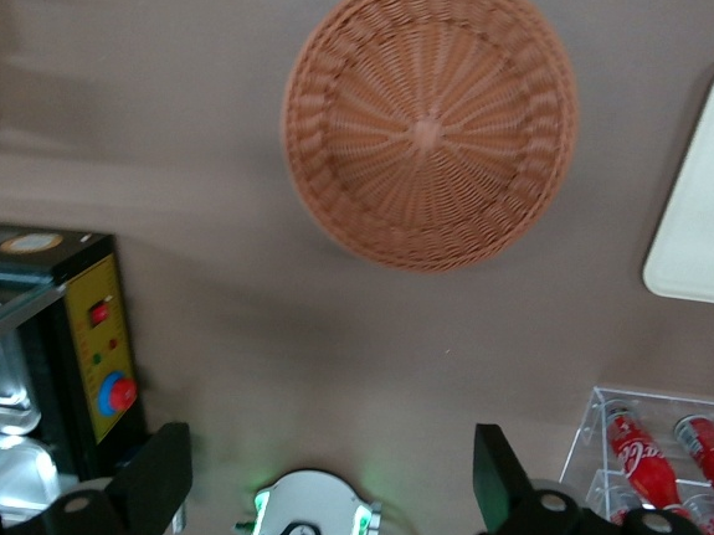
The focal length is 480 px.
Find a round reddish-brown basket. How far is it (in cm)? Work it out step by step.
Position in the image: (431, 124)
Edge pixels: (283, 122), (576, 122)
Size in pixels = 576 - 283 = 293 px
True size: about 29.2 cm
Distance from the camera = focal length * true size / size in pixels = 480 * 29.2 / 293 = 47.8 cm
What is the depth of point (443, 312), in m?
0.61
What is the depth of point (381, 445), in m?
0.70
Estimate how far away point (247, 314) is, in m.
0.63
